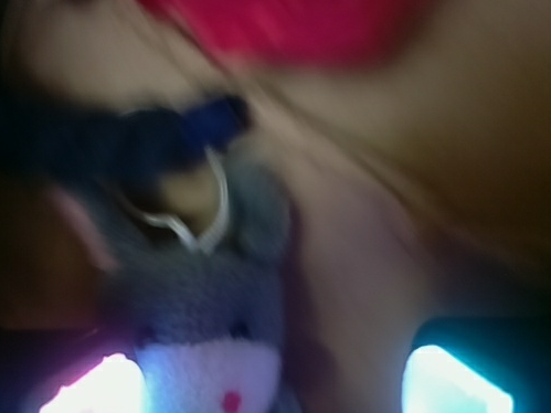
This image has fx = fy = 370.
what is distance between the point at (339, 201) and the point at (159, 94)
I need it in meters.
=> They're about 0.051 m apart.
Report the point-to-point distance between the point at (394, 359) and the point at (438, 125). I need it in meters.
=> That's roughly 0.056 m.
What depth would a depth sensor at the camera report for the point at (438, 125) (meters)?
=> Maybe 0.082 m.
